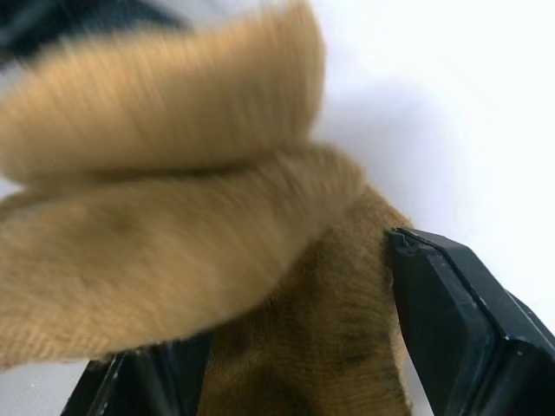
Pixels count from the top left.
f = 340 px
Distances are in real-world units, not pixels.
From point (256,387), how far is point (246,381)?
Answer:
About 0.1 inches, straight-line.
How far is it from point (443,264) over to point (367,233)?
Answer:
Roughly 1.0 inches in a straight line.
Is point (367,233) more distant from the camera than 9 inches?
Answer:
No
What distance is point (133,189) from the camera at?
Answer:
2.3 inches or so.
